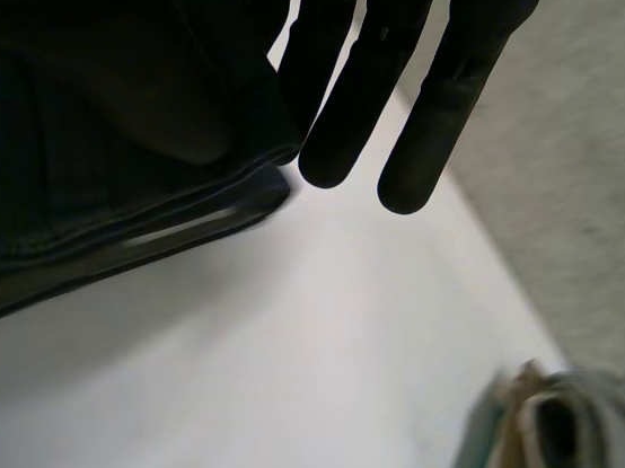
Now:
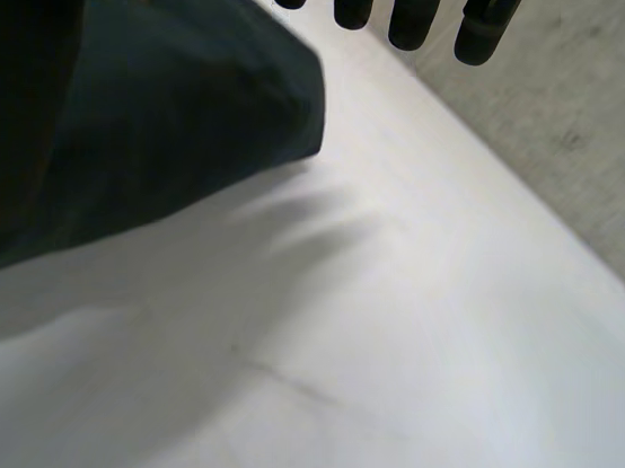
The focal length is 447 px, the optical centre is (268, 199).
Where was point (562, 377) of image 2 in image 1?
[397, 290]
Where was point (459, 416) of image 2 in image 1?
[293, 298]
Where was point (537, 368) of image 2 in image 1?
[377, 280]
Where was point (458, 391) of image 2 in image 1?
[298, 281]
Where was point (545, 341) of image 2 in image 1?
[393, 263]
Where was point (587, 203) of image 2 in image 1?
[475, 166]
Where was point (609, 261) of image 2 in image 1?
[482, 218]
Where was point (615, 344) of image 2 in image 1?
[456, 278]
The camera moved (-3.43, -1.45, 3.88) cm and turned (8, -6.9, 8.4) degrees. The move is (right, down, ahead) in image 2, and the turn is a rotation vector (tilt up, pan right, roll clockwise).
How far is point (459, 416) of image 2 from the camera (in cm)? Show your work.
Match in image 1: (293, 298)
Lens distortion: small
Corrected for the turn = (293, 298) rotated by (-8, 6.9, -8.4) degrees = (370, 359)
Shift in x = 370 - 459 = -89 px
Pixels from centre = 370 - 268 = 102 px
Depth = (focal length * move right - pixels from centre * move ahead) / shift = (447 * (-3.43) - 102 * 3.88) / (-89) = (-1533.21 - 395.76) / (-89) = -1928.97 / (-89) = 21.7 cm
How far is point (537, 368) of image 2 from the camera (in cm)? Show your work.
Match in image 1: (377, 280)
Lens distortion: small
Corrected for the turn = (377, 280) rotated by (-8, 6.9, -8.4) degrees = (457, 329)
Shift in x = 457 - 537 = -80 px
Pixels from centre = 457 - 268 = 189 px
Depth = (focal length * move right - pixels from centre * move ahead) / shift = (447 * (-3.43) - 189 * 3.88) / (-80) = (-1533.21 - 733.32) / (-80) = -2266.53 / (-80) = 28.3 cm
